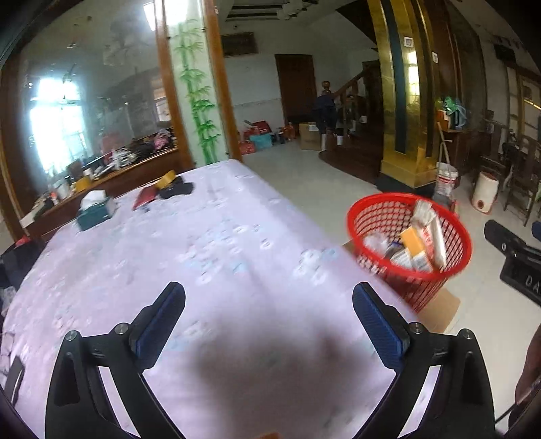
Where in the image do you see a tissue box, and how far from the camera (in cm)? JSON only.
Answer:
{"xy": [96, 212], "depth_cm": 50.0}

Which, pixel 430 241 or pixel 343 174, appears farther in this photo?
pixel 343 174

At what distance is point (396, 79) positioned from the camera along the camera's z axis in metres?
1.194

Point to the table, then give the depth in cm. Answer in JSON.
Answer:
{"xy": [209, 270], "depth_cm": 28.6}

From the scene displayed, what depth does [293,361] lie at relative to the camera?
0.160m

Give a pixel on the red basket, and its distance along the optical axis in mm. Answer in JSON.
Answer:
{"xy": [407, 241], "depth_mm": 281}

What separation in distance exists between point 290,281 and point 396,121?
6.246 ft

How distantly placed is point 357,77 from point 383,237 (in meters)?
3.169

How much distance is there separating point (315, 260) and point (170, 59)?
1.062 m

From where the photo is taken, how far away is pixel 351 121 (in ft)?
9.487

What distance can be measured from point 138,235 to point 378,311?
48.0 cm

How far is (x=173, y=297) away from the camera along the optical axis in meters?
0.097

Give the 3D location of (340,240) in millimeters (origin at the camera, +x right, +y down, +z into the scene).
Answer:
(522, 120, 1461)

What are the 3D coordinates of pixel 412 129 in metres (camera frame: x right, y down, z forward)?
(1.212, -0.807, 1.318)

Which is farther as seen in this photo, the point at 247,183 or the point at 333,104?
the point at 333,104

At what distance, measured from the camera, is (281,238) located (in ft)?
1.053

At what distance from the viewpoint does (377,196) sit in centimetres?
33.1

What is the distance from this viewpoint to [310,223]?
1.120 ft

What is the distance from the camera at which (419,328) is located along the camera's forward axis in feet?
0.199

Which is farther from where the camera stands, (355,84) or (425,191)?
(355,84)
